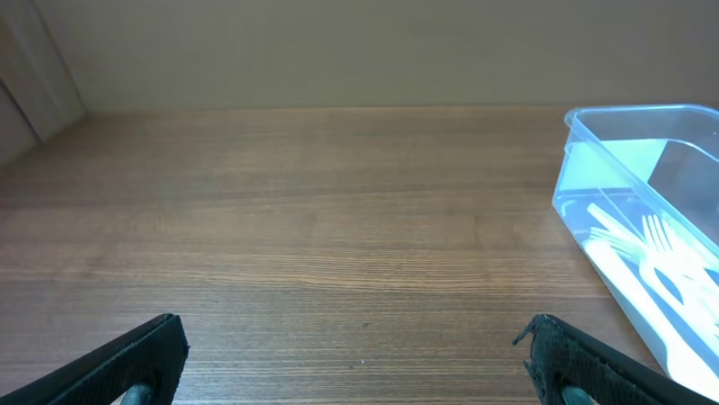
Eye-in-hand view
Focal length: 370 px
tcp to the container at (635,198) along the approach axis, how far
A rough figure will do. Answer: ~16 cm.
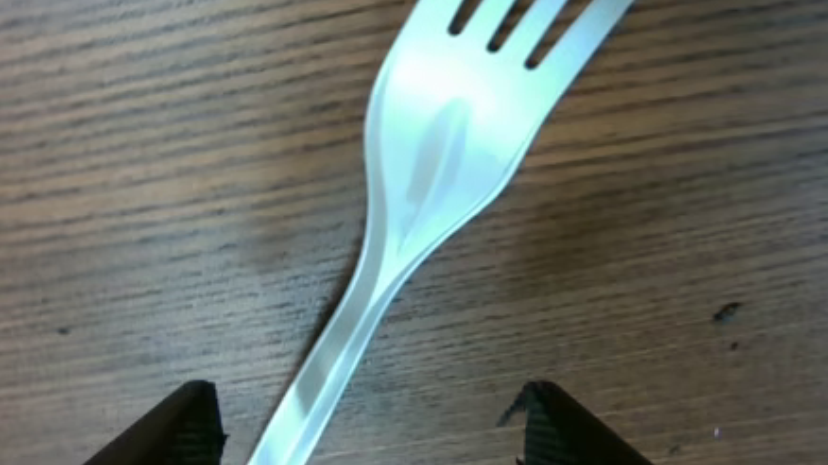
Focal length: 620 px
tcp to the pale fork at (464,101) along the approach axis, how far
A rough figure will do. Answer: ~2 cm.
